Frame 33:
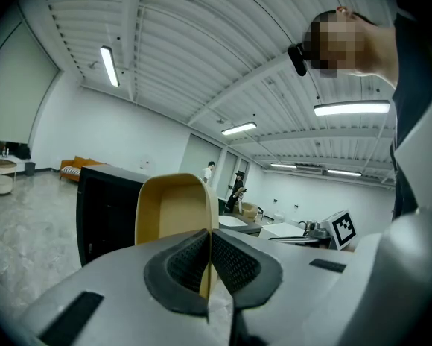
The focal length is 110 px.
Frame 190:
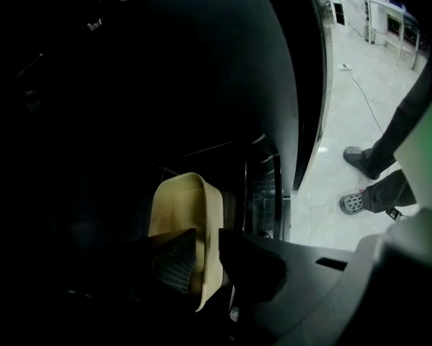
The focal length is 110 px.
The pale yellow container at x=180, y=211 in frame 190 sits 0.14 m from the camera.
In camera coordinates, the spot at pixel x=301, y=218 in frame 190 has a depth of 0.70 m.
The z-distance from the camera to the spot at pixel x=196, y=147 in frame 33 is 4.17 m.
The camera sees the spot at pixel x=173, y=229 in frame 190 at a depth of 0.14 m.
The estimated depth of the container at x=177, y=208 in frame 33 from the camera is 0.14 m.
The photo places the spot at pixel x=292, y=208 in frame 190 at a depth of 0.75 m.
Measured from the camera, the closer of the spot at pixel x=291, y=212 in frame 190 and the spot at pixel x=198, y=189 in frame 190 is the spot at pixel x=198, y=189 in frame 190.
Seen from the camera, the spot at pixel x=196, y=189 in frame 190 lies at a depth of 0.14 m.
